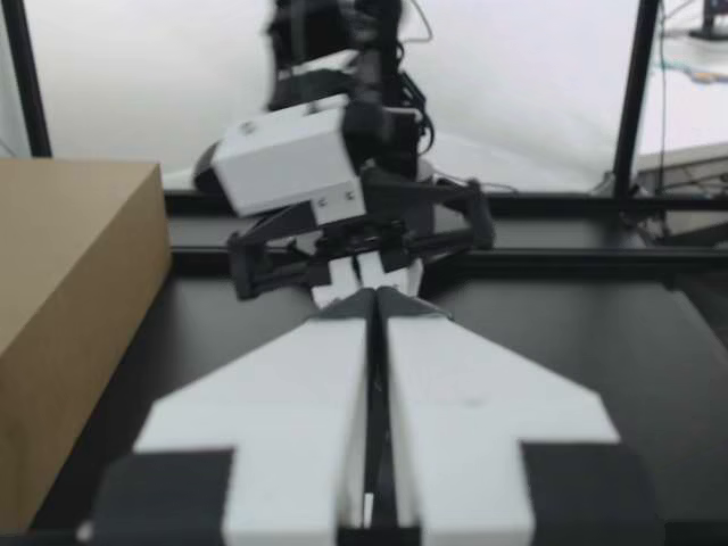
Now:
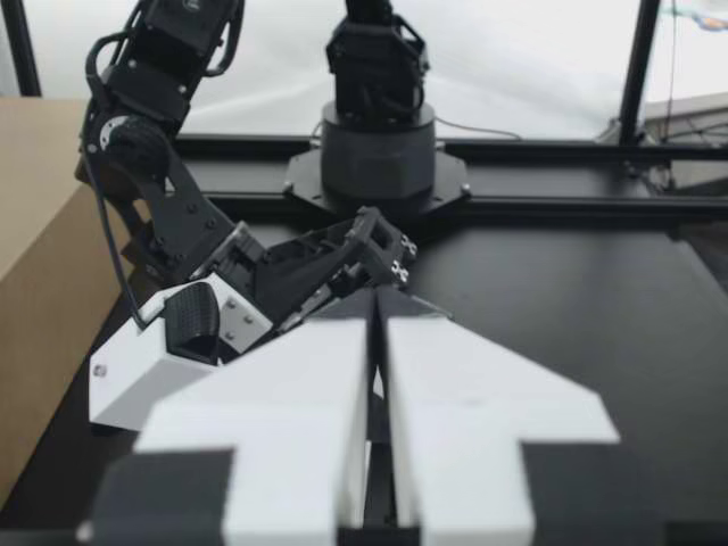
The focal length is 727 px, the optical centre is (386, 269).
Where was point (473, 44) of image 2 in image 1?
[470, 102]
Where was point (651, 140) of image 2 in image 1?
[644, 192]
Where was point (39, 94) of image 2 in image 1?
[49, 155]
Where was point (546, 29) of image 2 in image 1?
[540, 86]
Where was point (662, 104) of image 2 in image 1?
[655, 155]
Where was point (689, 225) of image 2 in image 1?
[685, 275]
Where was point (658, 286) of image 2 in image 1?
[654, 335]
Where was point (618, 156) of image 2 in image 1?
[613, 207]
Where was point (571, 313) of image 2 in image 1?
[570, 363]
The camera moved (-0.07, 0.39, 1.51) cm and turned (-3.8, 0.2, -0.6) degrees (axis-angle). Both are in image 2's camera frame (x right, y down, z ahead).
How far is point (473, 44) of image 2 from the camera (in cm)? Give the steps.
Match in image 1: (470, 102)
Lens distortion: small
Without the rotation = (470, 102) rotated by (3.8, -0.2, 0.6) degrees = (471, 51)
Parallax in y = 51 - 44 = 7 px, too small to triangulate
Estimated depth ~ 93.8 cm
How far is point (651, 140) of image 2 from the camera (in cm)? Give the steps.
Match in image 1: (644, 192)
Lens distortion: small
Without the rotation = (644, 192) rotated by (3.8, -0.2, 0.6) degrees = (645, 146)
Parallax in x = 645 - 651 = -6 px, too small to triangulate
Estimated depth ~ 92.5 cm
